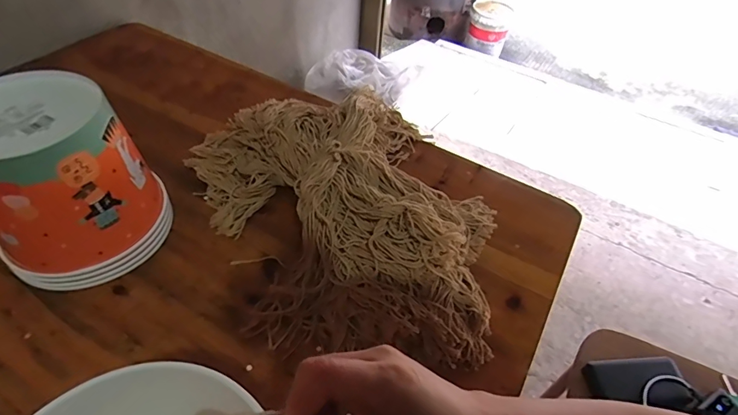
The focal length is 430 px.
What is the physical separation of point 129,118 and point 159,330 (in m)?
0.34

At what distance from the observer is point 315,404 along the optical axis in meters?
0.22

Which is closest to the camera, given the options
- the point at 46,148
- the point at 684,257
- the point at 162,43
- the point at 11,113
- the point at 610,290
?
the point at 46,148

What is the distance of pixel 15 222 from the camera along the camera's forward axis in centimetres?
36.5

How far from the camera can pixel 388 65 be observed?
1.29 m

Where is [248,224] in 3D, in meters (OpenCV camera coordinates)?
(-0.141, 0.020, 0.498)

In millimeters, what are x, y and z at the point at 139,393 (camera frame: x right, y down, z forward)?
(-141, 115, 262)

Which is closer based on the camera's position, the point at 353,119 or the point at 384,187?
the point at 384,187

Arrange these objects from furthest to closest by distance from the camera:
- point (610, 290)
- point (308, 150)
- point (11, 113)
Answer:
point (610, 290) → point (308, 150) → point (11, 113)

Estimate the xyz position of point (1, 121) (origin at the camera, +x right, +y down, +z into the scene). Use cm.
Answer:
(-32.1, -7.5, 37.2)

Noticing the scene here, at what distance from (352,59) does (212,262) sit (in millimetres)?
944

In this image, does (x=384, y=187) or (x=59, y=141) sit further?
(x=384, y=187)

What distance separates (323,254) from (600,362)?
0.55m

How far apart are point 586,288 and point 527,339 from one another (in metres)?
1.01

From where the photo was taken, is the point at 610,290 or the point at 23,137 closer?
the point at 23,137

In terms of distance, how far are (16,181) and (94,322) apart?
5.87 inches

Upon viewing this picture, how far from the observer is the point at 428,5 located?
2666mm

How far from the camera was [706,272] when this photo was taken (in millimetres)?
1356

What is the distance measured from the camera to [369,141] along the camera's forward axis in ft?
1.73

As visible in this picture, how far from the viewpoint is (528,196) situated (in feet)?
1.85

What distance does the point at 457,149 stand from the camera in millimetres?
1683

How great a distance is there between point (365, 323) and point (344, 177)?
0.16 meters

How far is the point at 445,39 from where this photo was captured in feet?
8.99
